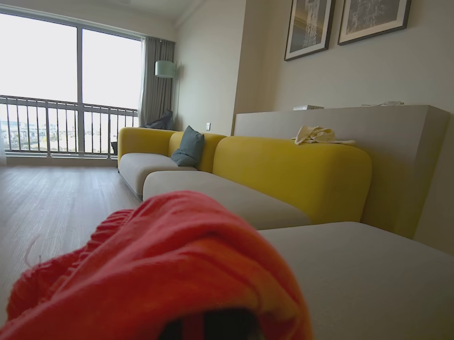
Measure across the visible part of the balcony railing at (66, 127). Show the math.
Real span ≈ 75.9 cm
Edge pixels: (63, 155), (69, 102)
Apparent span = sqrt((69 - 63)^2 + (155 - 102)^2) = 53 px
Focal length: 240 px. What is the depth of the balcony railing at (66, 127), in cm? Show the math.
Distance = focal length * real span / apparent span = 240 * 75.9 / 53 = 343.7 cm
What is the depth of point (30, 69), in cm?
301.8
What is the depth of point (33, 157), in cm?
313.3
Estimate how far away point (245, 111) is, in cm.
219.9
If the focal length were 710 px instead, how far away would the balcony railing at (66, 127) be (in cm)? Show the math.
Distance = focal length * real span / apparent span = 710 * 75.9 / 53 = 1016.8 cm
